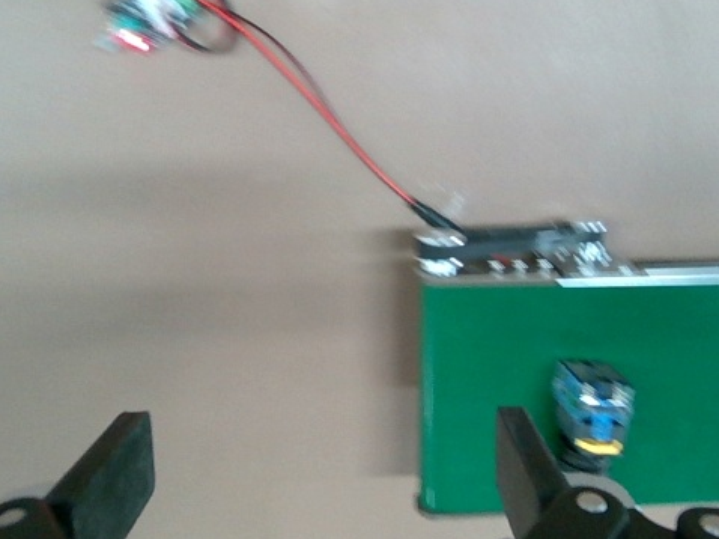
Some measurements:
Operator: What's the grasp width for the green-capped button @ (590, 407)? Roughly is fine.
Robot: Close to 4 cm.
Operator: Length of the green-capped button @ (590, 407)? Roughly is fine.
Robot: It's 7 cm long.
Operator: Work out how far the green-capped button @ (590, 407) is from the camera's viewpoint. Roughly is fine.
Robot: 33 cm from the camera.
